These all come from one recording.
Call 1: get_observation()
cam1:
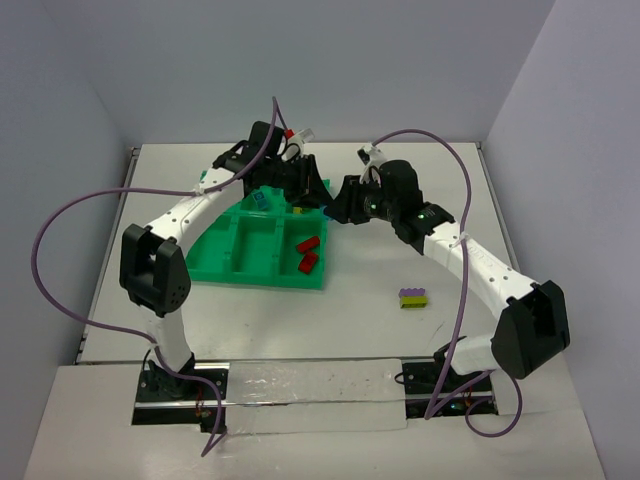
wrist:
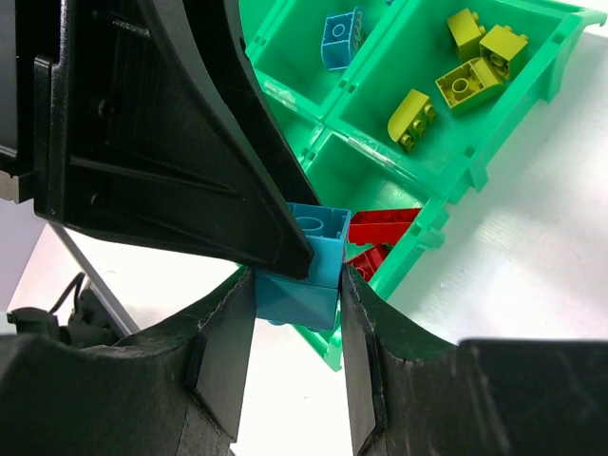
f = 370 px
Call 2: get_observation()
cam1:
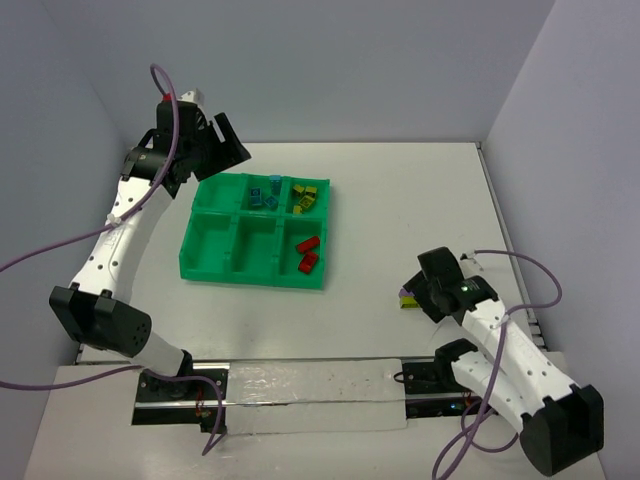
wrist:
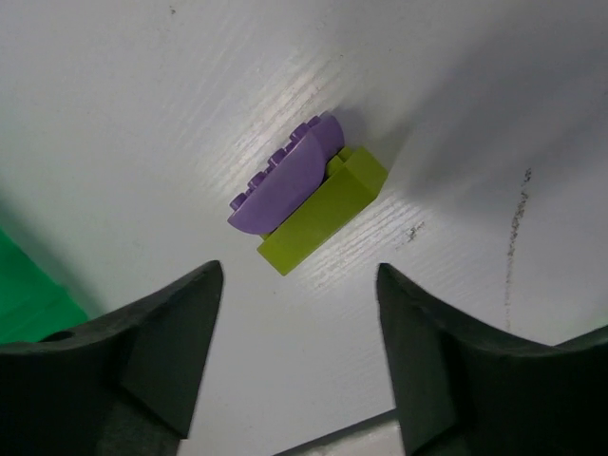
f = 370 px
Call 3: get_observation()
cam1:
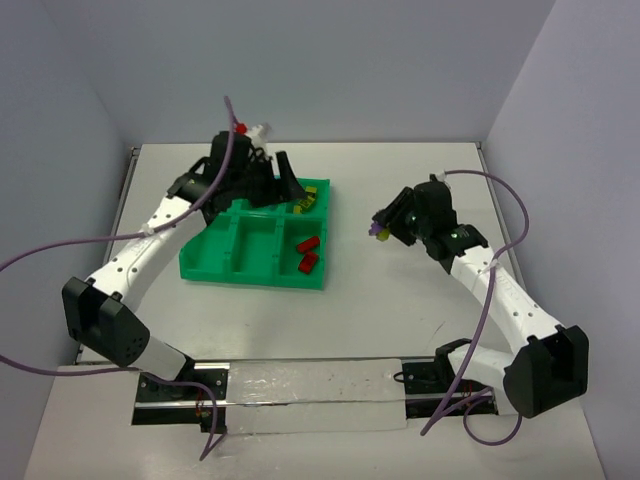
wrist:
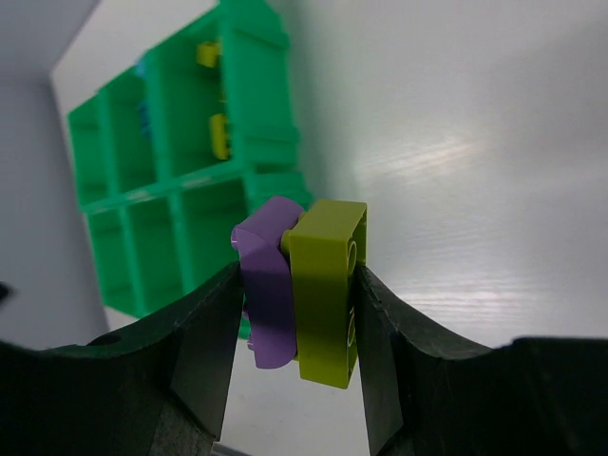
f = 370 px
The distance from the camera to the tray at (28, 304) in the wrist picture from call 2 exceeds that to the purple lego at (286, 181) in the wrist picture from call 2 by twelve centimetres.
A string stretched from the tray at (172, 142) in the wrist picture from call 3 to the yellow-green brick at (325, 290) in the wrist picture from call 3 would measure thirty centimetres.
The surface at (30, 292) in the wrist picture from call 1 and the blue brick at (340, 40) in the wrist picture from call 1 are seventy centimetres apart.
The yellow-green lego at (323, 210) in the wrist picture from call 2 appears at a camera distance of sixteen centimetres.
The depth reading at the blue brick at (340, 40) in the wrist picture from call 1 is thirty-seven centimetres.
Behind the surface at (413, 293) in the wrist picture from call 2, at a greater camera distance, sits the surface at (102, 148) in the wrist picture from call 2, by eleven centimetres.
